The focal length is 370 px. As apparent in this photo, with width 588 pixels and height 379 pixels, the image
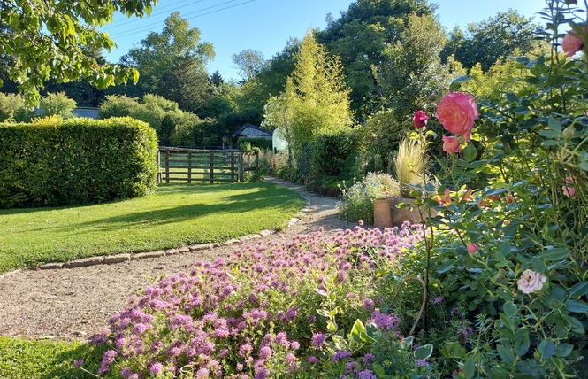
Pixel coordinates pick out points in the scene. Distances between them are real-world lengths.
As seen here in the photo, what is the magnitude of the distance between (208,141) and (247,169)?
755 inches

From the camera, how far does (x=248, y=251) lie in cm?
283

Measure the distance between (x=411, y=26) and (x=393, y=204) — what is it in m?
6.73

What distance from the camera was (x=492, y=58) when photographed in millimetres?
25625

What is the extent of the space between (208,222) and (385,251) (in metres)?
4.10

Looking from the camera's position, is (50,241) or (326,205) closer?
(50,241)

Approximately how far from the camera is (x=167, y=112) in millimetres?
33188

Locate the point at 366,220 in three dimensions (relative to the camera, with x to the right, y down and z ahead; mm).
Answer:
(1194, 517, 6027)

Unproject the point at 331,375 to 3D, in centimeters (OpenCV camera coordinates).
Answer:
(13, 66, 129)

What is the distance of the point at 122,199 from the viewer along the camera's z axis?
8.84m

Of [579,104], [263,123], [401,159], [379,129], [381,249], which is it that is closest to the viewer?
[579,104]

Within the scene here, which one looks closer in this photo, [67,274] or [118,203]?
[67,274]

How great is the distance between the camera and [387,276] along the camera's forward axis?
6.04 feet

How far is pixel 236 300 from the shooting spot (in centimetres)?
210

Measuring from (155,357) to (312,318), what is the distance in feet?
2.51

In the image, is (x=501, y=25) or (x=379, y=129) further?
(x=501, y=25)

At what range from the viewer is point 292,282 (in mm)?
2104

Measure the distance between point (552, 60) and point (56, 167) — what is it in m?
9.39

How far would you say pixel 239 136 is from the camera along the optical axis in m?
33.7

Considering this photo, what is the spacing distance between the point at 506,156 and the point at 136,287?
335 cm

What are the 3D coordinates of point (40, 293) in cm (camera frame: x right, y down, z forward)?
(-238, 97, 343)

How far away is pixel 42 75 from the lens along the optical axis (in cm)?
345

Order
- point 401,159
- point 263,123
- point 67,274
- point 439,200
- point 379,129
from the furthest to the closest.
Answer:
1. point 263,123
2. point 379,129
3. point 401,159
4. point 67,274
5. point 439,200
